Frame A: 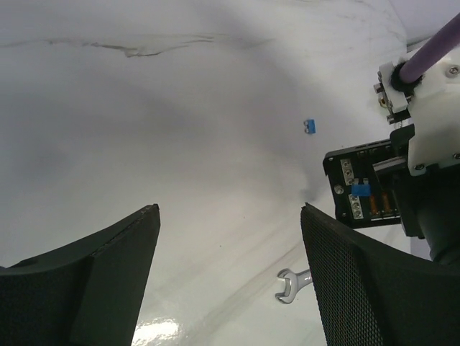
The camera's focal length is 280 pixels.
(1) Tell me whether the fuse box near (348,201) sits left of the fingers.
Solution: no
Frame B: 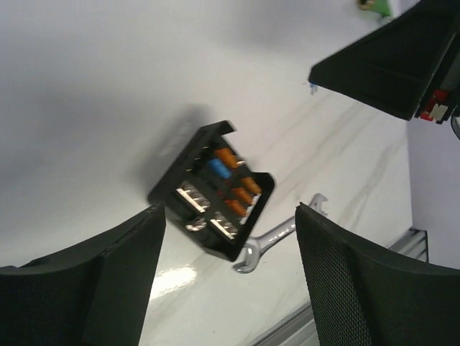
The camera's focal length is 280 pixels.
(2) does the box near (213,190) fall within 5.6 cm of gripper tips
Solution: no
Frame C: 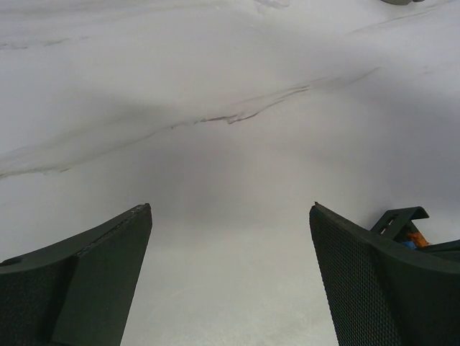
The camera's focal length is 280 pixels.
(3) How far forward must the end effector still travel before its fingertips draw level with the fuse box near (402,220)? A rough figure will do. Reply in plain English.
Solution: About 4 cm along the axis.
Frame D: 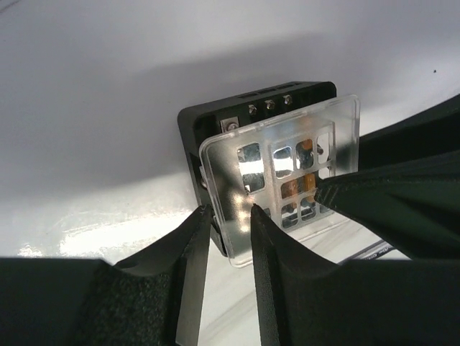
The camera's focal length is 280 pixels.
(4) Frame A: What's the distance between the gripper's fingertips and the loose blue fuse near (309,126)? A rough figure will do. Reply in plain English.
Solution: That's about 26 cm.
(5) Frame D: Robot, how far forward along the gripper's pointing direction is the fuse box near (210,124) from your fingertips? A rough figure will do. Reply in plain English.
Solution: 3 cm in the pointing direction.
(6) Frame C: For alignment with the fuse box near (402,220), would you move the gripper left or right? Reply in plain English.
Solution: Pretty sure it's right.
